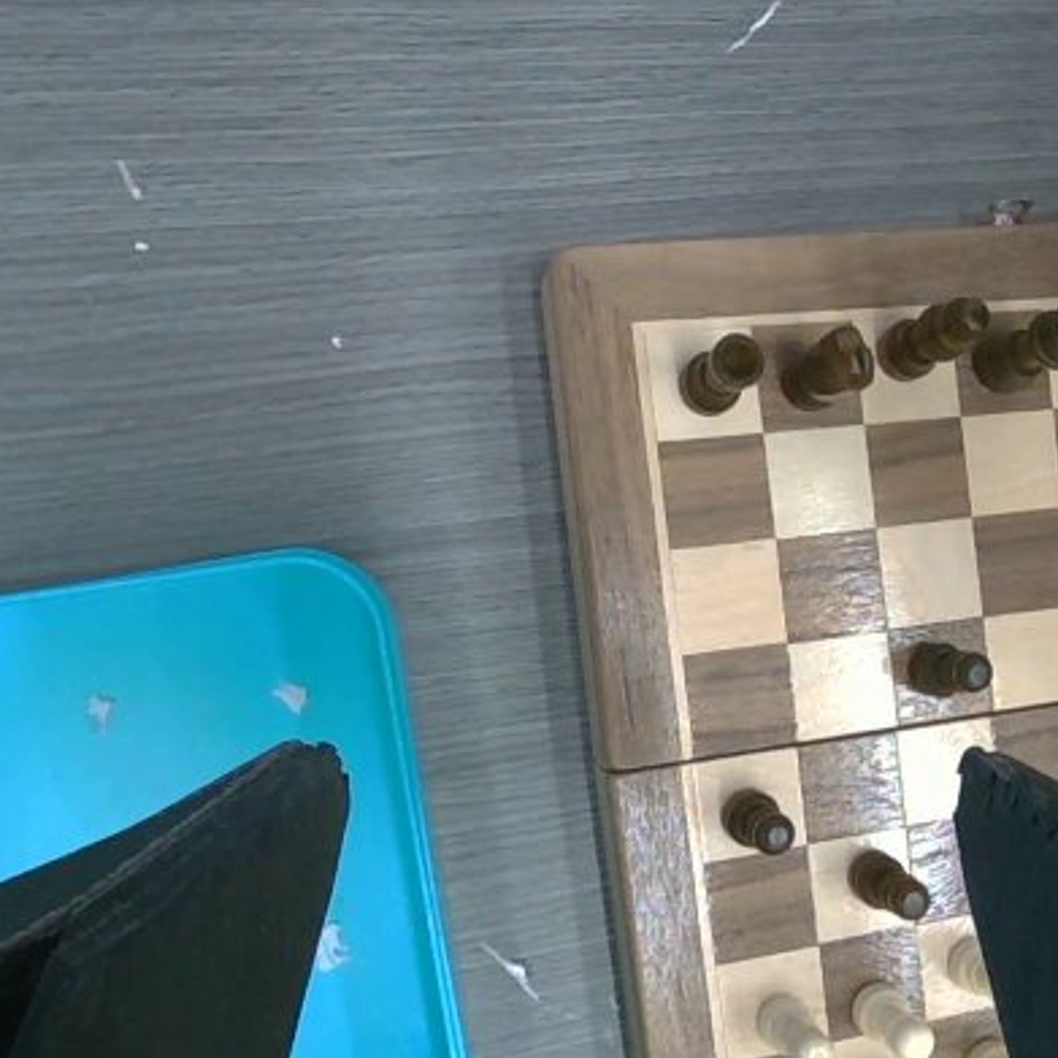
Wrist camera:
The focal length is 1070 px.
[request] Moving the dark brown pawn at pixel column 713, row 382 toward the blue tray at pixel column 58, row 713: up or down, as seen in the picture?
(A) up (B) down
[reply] B
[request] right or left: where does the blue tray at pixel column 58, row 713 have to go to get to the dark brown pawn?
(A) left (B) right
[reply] B
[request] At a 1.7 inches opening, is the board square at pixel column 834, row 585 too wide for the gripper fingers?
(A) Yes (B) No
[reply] B
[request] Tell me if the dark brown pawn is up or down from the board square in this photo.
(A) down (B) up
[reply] B
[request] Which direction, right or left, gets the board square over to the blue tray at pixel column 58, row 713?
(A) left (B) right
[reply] A
